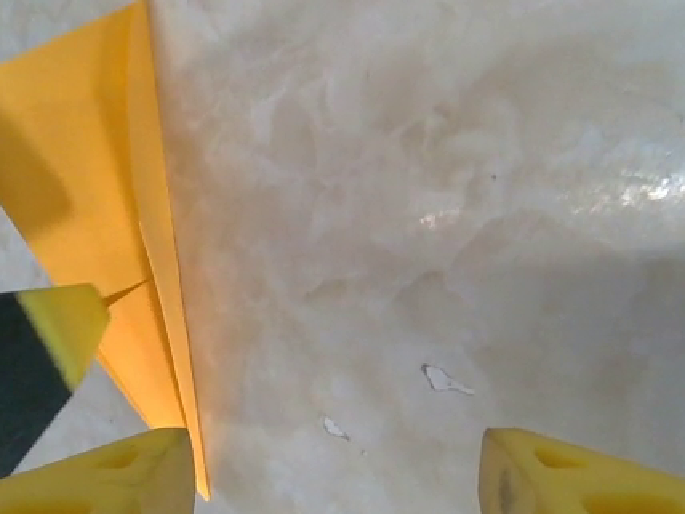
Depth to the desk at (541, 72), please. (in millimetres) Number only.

142

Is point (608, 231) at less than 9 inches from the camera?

yes

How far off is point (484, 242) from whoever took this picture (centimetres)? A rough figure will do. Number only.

16

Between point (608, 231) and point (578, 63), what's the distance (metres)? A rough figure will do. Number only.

0.04

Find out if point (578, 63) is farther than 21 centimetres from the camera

no

